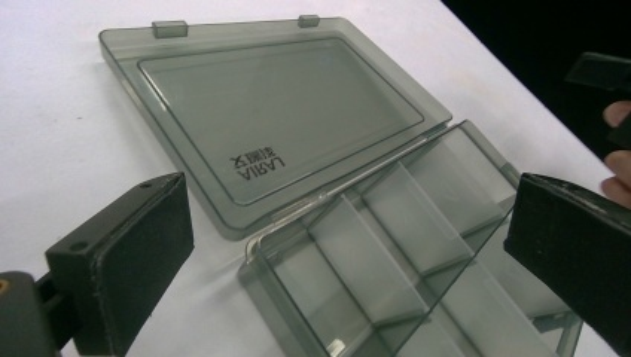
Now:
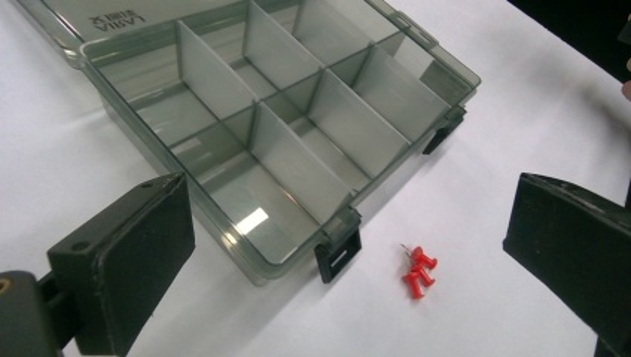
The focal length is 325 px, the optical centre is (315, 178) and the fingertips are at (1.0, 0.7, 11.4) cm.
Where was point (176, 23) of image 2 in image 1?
[337, 196]
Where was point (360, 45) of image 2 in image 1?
[486, 210]
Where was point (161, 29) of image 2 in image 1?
[320, 201]
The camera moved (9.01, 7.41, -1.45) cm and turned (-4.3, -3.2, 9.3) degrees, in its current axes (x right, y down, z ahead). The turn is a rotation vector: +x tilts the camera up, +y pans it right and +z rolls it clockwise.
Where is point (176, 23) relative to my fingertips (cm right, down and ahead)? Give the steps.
Match in image 1: (337, 196)
Lens distortion: small
Without the rotation = (337, 196) rotated by (4.3, 3.2, -9.3) degrees = (356, 166)
Shift in x = 356 - 176 = 180 px
Pixels from centre = 356 - 315 = 41 px
Depth = (focal length × move right - pixels from centre × move ahead) / shift = (325 × 9.01 - 41 × (-1.45)) / 180 = (2928.25 - (-59.45)) / 180 = 2987.7 / 180 = 16.6 cm
Right of the camera ≈ -7.2 cm
Down from the camera ≈ -8.1 cm
Offset = (right, down, depth) - fingertips = (-7.2, -8.1, 16.6) - (1.0, 0.7, 11.4) = (-8.2, -8.8, 5.2) cm
Between the fingers? no
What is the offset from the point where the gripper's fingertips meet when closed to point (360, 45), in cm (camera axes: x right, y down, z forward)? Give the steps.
Match in image 1: (486, 210)
Lens distortion: small
Without the rotation = (486, 210) rotated by (4.3, 3.2, -9.3) degrees = (511, 156)
Shift in x = 511 - 360 = 151 px
Pixels from centre = 511 - 315 = 196 px
Depth = (focal length × move right - pixels from centre × move ahead) / shift = (325 × 9.01 - 196 × (-1.45)) / 151 = (2928.25 - (-284.2)) / 151 = 3212.45 / 151 = 21.3 cm
Right of the camera = (x - centre x) × depth / focal length = (360 - 315) × 21.3 / 325 = 2.9 cm
Down from the camera = (y - centre y) × depth / focal length = (45 - 178) × 21.3 / 325 = -8.7 cm
Offset = (right, down, depth) - fingertips = (2.9, -8.7, 21.3) - (1.0, 0.7, 11.4) = (1.9, -9.4, 9.9) cm
Between the fingers? no
